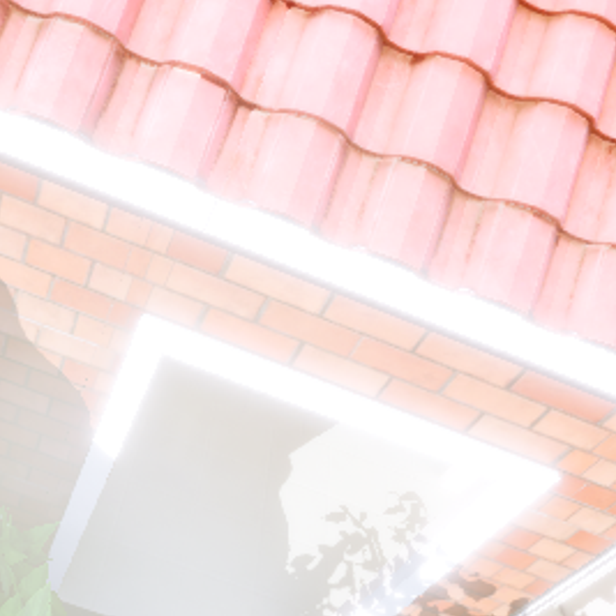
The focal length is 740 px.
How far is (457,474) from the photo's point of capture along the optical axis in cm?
617

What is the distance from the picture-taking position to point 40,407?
3.04 m

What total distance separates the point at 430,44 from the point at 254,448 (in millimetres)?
3819

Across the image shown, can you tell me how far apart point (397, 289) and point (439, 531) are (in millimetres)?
1614

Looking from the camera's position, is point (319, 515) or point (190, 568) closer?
point (190, 568)

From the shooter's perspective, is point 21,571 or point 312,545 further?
point 312,545

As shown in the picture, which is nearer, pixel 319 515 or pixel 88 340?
pixel 88 340

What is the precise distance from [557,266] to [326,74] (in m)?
0.87

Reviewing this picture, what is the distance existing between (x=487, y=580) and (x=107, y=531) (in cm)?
229

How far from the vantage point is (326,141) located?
7.19 feet

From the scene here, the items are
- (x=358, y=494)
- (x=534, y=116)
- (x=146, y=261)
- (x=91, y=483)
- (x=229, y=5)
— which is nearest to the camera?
(x=229, y=5)

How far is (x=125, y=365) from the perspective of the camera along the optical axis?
2.83m

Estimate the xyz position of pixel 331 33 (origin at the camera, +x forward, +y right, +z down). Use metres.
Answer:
(2.25, 0.03, -0.74)

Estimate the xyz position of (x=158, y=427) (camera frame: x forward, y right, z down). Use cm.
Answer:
(534, -112, 90)

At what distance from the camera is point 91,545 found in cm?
432

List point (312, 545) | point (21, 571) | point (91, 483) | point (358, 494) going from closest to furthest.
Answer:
point (21, 571), point (91, 483), point (312, 545), point (358, 494)

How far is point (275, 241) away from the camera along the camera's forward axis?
2225 mm

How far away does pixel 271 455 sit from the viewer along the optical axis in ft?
18.6

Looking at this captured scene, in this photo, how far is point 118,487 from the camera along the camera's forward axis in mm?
4761

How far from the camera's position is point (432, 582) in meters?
3.54

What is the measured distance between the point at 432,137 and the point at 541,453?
1.43m

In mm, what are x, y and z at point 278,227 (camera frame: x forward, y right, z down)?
(2200, -103, -217)

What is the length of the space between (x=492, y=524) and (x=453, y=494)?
309cm
